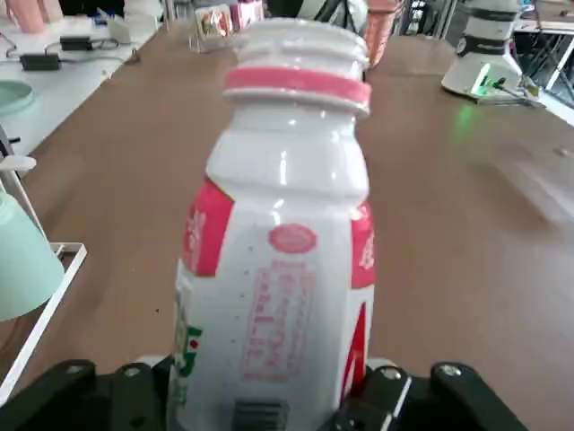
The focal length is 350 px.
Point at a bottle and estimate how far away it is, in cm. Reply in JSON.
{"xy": [275, 283], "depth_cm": 8.5}
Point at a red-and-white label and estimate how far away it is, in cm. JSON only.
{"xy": [210, 210], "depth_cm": 8.7}
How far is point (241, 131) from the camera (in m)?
0.091
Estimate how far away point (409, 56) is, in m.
1.272
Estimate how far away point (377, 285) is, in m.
0.427
